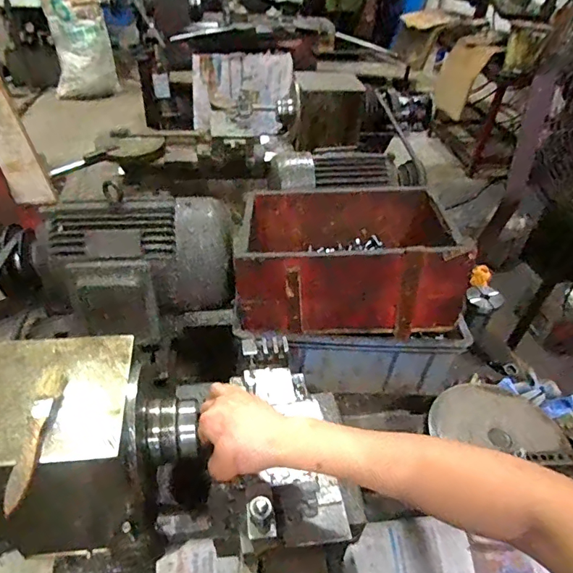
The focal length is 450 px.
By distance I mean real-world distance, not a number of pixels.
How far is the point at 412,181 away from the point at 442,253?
46.7 cm

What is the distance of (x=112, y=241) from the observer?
677 mm

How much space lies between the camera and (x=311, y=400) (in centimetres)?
60.9

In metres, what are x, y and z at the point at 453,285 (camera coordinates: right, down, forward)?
(0.252, 0.003, 0.693)

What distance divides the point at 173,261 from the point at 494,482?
54.2cm

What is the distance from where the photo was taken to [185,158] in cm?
130.4

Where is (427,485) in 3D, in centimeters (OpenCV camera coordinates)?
(11.5, 16.2, 34.5)

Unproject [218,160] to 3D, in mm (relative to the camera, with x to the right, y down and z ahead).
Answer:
(-183, -324, 1242)

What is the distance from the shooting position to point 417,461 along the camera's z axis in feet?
1.155

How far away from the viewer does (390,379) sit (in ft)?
2.679

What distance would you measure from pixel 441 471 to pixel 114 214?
594 mm

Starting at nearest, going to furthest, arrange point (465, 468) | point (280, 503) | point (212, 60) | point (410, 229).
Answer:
point (465, 468), point (280, 503), point (410, 229), point (212, 60)

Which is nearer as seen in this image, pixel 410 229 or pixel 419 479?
pixel 419 479

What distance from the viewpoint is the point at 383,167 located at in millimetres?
1063

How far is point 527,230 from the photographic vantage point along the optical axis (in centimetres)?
261.8

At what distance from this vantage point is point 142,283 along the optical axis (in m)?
0.654

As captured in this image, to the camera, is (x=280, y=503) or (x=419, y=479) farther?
(x=280, y=503)

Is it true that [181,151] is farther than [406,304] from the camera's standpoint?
Yes

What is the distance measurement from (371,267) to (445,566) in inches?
16.93

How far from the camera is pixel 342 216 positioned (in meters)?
0.879

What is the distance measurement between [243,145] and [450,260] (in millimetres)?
738

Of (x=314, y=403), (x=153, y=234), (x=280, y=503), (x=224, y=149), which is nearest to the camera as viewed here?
(x=280, y=503)

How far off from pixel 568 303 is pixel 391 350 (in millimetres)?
1662
